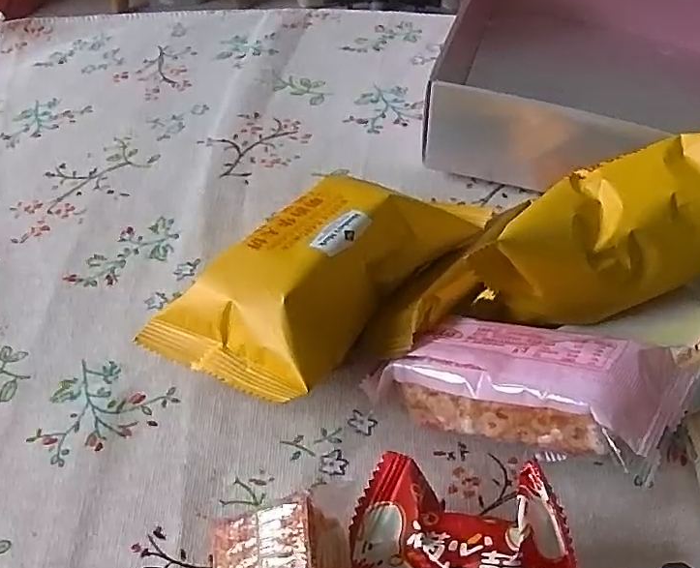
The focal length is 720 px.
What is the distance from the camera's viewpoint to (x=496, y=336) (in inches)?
8.45

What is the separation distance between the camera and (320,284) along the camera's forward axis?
22.8 centimetres

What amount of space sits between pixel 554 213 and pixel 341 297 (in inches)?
2.88

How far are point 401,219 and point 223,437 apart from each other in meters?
0.096

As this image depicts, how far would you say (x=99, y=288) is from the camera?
0.283 meters

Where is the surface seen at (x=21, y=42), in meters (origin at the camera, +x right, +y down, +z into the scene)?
(-0.224, -0.172, 0.441)

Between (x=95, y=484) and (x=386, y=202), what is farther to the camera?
(x=386, y=202)

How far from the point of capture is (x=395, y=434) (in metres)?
0.230

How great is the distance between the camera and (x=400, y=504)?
193 mm

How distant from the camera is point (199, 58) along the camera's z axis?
40.4 centimetres

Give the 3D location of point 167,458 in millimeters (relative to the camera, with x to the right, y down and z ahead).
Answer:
(-61, 56, 228)

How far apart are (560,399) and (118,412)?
0.149 meters

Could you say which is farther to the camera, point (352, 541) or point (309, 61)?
point (309, 61)

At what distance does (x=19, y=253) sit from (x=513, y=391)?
22.6 centimetres

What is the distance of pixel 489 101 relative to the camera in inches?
11.13

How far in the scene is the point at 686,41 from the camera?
1.299ft

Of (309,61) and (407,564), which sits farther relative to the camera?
(309,61)
